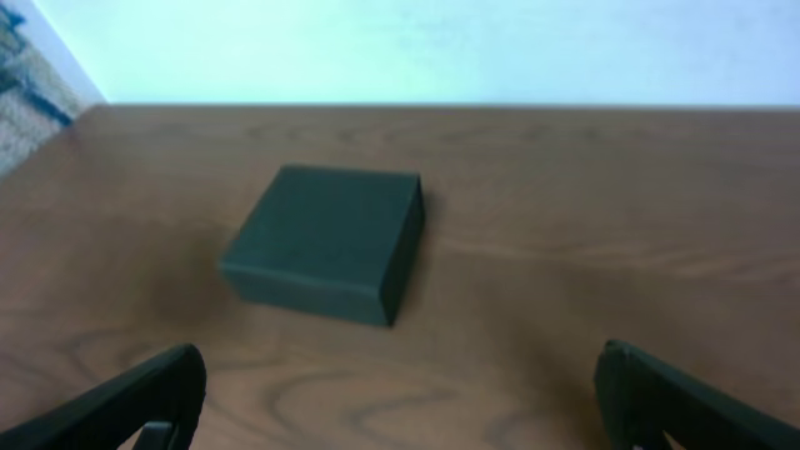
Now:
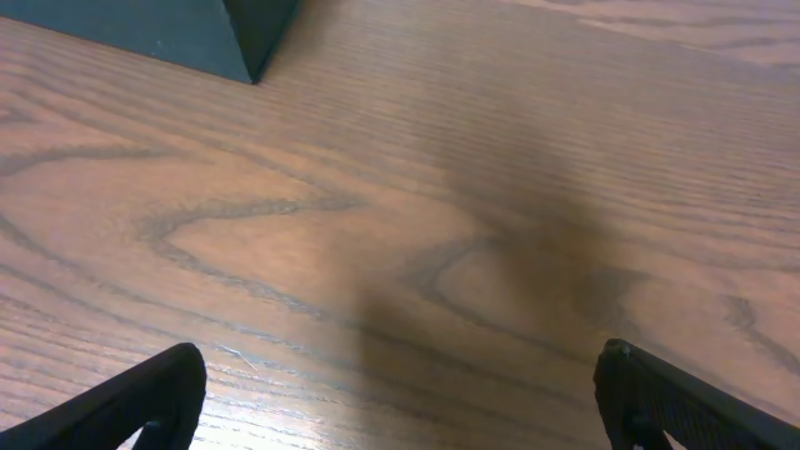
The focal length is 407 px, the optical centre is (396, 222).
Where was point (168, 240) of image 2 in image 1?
[360, 423]
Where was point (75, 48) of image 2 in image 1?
[302, 319]
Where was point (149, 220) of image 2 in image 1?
[349, 412]
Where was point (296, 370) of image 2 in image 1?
out of view
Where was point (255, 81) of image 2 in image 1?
[391, 327]
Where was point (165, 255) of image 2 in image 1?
[360, 431]
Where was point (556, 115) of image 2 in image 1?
[560, 326]
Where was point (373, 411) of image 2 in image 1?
out of view
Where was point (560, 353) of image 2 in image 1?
out of view
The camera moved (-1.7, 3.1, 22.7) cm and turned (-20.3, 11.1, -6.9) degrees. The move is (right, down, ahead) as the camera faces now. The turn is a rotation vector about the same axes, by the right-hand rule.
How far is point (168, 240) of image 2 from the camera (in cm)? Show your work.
In image 1: (360, 423)
Lens distortion: small
Without the rotation = (360, 423) rotated by (20.3, -11.1, 6.9) degrees = (271, 259)
Shift in x = 271 - 168 = 103 px
Pixels from centre = 271 - 396 = -125 px
Depth = (focal length · move right - pixels from centre · move ahead) / shift = (407 · (-1.7) - (-125) · 22.7) / 103 = (-691.9 - (-2837.5)) / 103 = 2145.6 / 103 = 20.8 cm
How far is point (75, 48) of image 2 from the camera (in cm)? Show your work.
In image 1: (302, 319)
Lens distortion: small
Without the rotation = (302, 319) rotated by (20.3, -11.1, 6.9) degrees = (213, 157)
Shift in x = 213 - 75 = 138 px
Pixels from centre = 213 - 396 = -183 px
Depth = (focal length · move right - pixels from centre · move ahead) / shift = (407 · (-1.7) - (-183) · 22.7) / 138 = (-691.9 - (-4154.1)) / 138 = 3462.2 / 138 = 25.1 cm
